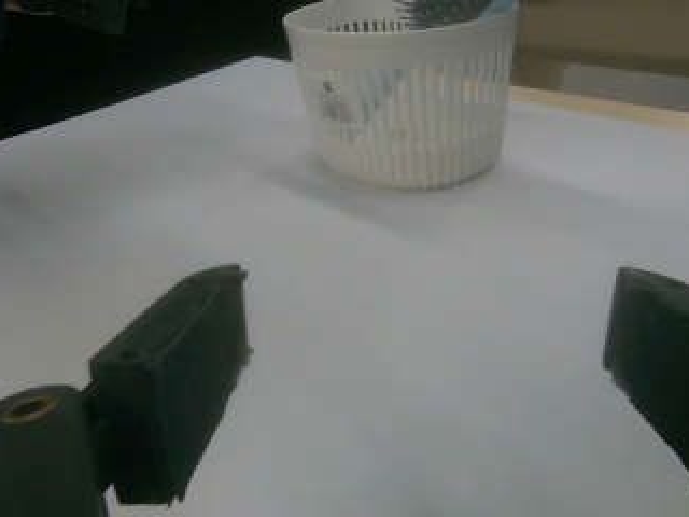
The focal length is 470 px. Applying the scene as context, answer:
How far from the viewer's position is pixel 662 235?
0.798 ft

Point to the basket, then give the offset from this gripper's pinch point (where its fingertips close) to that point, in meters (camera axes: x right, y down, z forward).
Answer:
(408, 98), offset (0.021, -0.105, 0.173)

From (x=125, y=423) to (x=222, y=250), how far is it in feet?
0.738

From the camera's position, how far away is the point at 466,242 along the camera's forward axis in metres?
0.263

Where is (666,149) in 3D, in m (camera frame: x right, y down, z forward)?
(0.231, -0.078, 0.315)

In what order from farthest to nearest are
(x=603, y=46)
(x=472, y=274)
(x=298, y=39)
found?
(x=603, y=46), (x=298, y=39), (x=472, y=274)

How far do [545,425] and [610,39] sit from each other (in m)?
1.690

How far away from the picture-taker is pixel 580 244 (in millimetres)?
248

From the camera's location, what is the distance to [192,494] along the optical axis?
6.69 inches

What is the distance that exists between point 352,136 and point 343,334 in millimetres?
149

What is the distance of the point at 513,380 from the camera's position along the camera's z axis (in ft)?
0.613

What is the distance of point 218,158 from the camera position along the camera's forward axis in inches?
15.31

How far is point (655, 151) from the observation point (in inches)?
12.42

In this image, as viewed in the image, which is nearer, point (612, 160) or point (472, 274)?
point (472, 274)

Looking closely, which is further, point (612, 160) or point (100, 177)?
point (100, 177)

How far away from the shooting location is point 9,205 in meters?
0.370

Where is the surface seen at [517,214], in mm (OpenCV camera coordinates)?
(106, -27, 277)

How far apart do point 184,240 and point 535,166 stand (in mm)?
240
